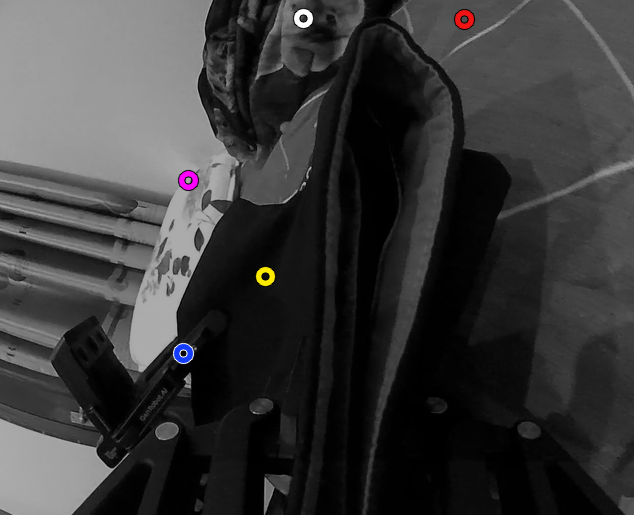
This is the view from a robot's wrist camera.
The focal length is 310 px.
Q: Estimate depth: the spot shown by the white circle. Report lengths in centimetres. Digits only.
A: 26.4
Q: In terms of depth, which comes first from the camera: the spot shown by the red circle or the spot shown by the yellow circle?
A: spot shown by the red circle
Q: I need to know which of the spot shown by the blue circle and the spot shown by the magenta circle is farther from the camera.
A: spot shown by the magenta circle
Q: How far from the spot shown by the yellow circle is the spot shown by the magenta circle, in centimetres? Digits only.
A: 79.8
